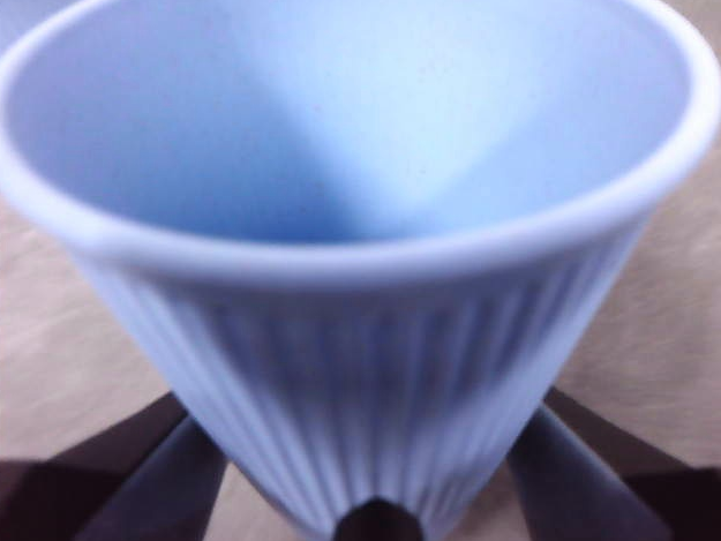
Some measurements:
How far into the scene is the spot at pixel (515, 85), counting from the camera? Roughly is fine.
92 mm
Locate the cup and estimate the distance from the camera (millimetres).
(361, 224), 121 mm
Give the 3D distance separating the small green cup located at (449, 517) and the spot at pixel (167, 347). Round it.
small green cup not visible
